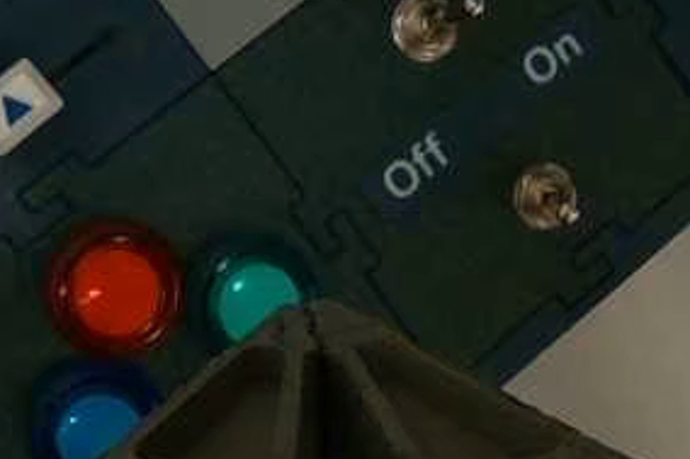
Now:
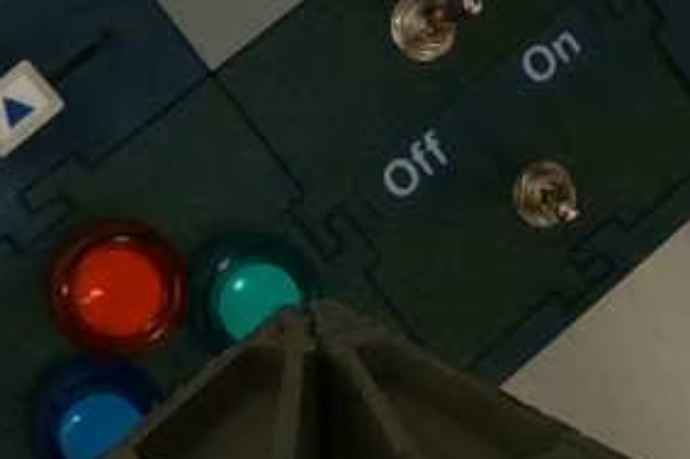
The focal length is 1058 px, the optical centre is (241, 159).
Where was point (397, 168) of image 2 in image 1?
[397, 169]
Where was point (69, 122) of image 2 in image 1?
[68, 121]
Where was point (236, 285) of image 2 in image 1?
[236, 285]
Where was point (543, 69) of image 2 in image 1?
[543, 70]
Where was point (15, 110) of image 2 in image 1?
[14, 109]
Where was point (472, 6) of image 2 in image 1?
[474, 7]
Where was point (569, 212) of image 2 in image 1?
[570, 214]
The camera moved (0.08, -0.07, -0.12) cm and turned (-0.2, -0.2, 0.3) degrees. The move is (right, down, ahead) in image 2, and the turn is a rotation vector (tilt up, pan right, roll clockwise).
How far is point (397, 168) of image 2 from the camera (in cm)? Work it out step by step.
In image 1: (397, 169)
Lens distortion: small
Corrected for the turn = (397, 169) rotated by (0.2, 0.2, -0.3) degrees = (401, 164)
Parallax in x = 401 - 397 = 4 px, too small to triangulate
Estimated depth ≈ 26.5 cm
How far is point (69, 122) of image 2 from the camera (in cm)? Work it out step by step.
In image 1: (68, 121)
Lens distortion: small
Corrected for the turn = (68, 121) rotated by (0.2, 0.2, -0.3) degrees = (72, 118)
Parallax in y = 118 - 122 = -4 px, too small to triangulate
Estimated depth ≈ 24.9 cm
